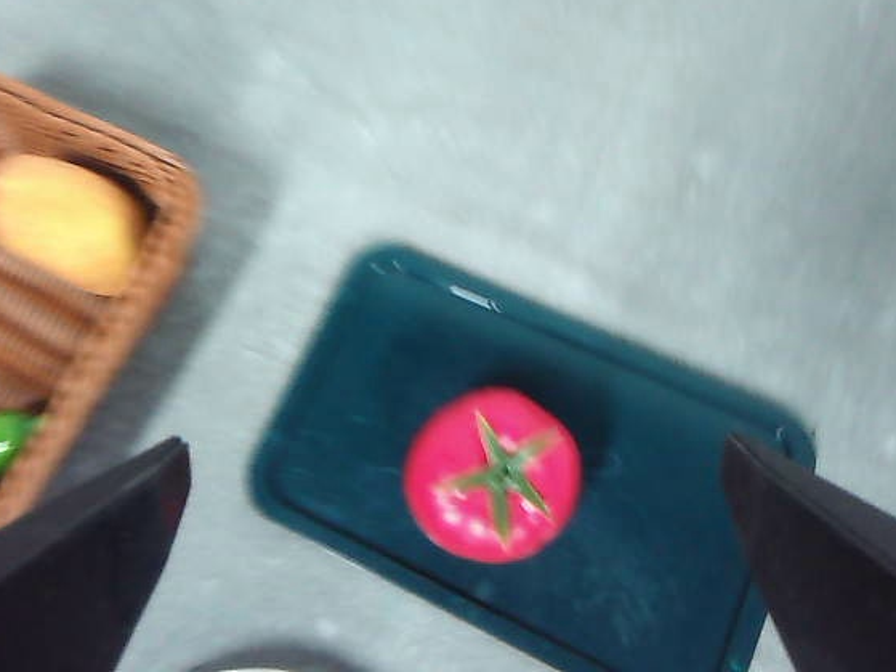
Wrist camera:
Operator: the tomato broader than 5.1 inches
Write 1 for yes and 0 for no.
Robot: 0
